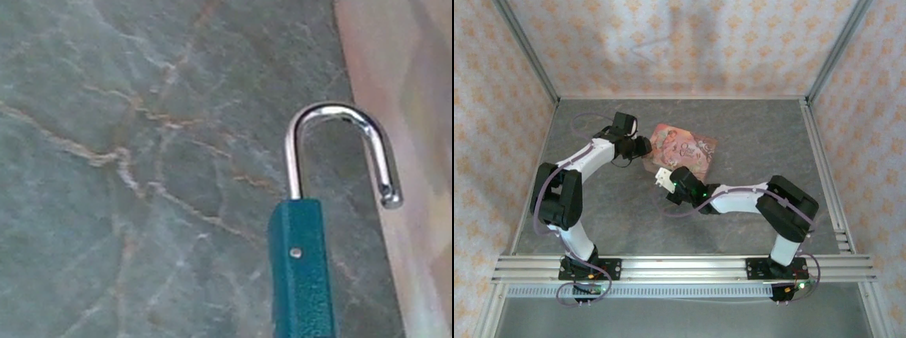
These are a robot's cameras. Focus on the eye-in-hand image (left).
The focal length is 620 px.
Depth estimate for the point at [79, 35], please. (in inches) 6.8 inches
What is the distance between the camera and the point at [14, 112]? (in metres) 0.160 metres
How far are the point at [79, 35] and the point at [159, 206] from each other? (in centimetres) 5.2 centimetres
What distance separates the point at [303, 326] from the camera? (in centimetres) 10.3 centimetres
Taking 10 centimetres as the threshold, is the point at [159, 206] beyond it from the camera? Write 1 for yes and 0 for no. 1
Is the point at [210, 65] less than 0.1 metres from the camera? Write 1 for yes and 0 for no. 0
